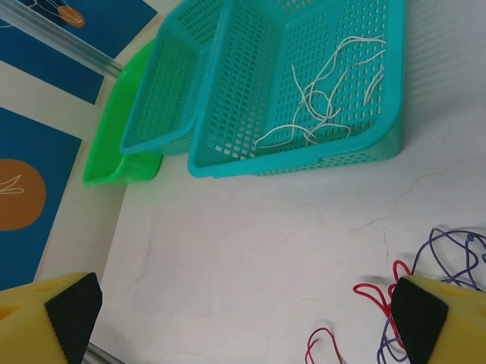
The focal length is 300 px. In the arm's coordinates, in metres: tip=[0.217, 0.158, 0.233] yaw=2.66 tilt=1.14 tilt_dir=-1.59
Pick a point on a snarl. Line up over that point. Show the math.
Snarl: at (468, 255)
Going straight down, the gripper lands at: (439, 320)
Gap right in the picture ≈ 0.033 m
Gap up in the picture ≈ 0.045 m
Picture right, in the arm's axes = (cos(yaw), sin(yaw)) = (cos(2.66), sin(2.66)) = (-0.886, 0.463)
Picture up, in the arm's axes = (-sin(yaw), cos(yaw)) = (-0.463, -0.886)
Move = gap right * picture right + gap up * picture up = 0.033 * (-0.886, 0.463) + 0.045 * (-0.463, -0.886) = (-0.050, -0.025) m
Target = tip + move = (0.217, 0.158) + (-0.050, -0.025) = (0.167, 0.133) m
Length of the move = sqrt((-0.050)^2 + (-0.025)^2) = 0.056 m
Already lined up (within 0.02 m)? 0.056 >= 0.02, so no
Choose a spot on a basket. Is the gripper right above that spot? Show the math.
Basket: at (296, 162)
Going straight down, the gripper lands at: (439, 320)
Gap right in the picture ≈ -0.053 m
Gap up in the picture ≈ 0.123 m
Picture right, in the arm's axes = (cos(yaw), sin(yaw)) = (cos(2.66), sin(2.66)) = (-0.886, 0.463)
Picture up, in the arm's axes = (-sin(yaw), cos(yaw)) = (-0.463, -0.886)
Move = gap right * picture right + gap up * picture up = -0.053 * (-0.886, 0.463) + 0.123 * (-0.463, -0.886) = (-0.010, -0.134) m
Target = tip + move = (0.217, 0.158) + (-0.010, -0.134) = (0.207, 0.024) m
Length of the move = sqrt((-0.010)^2 + (-0.134)^2) = 0.134 m
Lined up (within 0.02 m)? 0.134 >= 0.02, so no
